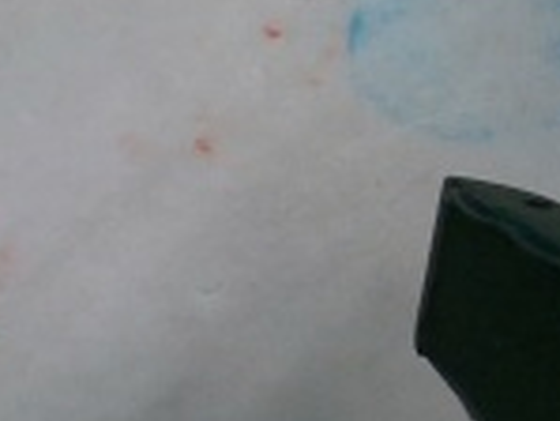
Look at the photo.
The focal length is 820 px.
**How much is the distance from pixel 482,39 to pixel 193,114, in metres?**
0.053 m

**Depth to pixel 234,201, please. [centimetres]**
14.4 cm

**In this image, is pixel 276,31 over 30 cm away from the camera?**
no

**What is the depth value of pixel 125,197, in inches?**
5.8 in

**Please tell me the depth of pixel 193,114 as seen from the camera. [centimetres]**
15.6 cm

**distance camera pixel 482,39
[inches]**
6.3 in

